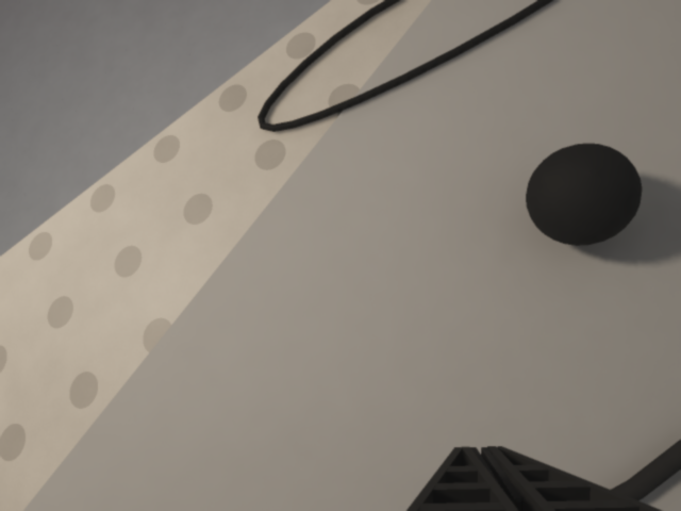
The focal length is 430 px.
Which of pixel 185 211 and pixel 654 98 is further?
pixel 185 211

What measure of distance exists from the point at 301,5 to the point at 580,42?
1.087 meters

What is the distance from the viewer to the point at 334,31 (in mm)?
258

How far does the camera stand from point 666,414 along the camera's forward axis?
0.517 ft

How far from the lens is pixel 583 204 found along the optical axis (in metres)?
0.153

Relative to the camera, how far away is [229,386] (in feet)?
0.694

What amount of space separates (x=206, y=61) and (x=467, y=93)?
113.1 cm

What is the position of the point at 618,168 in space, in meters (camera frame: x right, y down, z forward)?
(0.098, -0.031, 0.151)

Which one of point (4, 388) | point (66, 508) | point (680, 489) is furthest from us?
point (4, 388)

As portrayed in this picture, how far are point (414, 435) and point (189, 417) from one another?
0.111 m

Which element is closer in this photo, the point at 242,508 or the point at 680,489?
the point at 680,489

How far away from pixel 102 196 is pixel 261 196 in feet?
0.376

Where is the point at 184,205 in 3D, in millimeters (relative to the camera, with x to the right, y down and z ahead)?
(-92, -29, 254)

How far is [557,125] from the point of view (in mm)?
201

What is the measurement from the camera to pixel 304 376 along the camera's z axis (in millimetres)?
202

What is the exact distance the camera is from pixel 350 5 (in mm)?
260

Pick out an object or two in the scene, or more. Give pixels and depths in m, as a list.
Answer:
- ball (583,194): 0.152 m

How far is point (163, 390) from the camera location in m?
0.222
